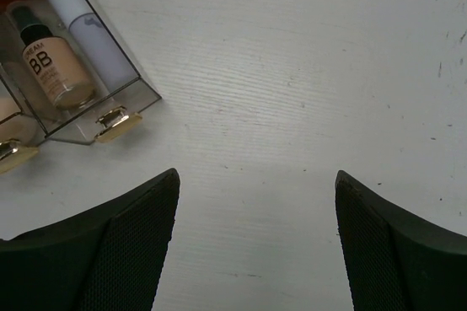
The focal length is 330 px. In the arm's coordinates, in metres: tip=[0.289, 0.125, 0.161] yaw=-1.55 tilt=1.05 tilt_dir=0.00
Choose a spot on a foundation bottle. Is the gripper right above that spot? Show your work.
Foundation bottle: pixel (66, 83)
Going straight down, the gripper lands at: (256, 186)
Gap right in the image ≈ -0.153 m
Gap up in the image ≈ 0.079 m
Image right, in the arm's axes = (cos(yaw), sin(yaw)) = (cos(-1.55), sin(-1.55)) = (0.021, -1.000)
Image up, in the arm's axes = (-sin(yaw), cos(yaw)) = (1.000, 0.021)
Move = gap right × image right + gap up × image up = -0.153 × (0.021, -1.000) + 0.079 × (1.000, 0.021) = (0.076, 0.155) m
Goal = tip + move = (0.289, 0.125) + (0.076, 0.155) = (0.365, 0.280) m
Distance to move = √(0.076² + 0.155²) = 0.173 m
Lined up (within 0.02 m)? 0.173 ≥ 0.02, so no
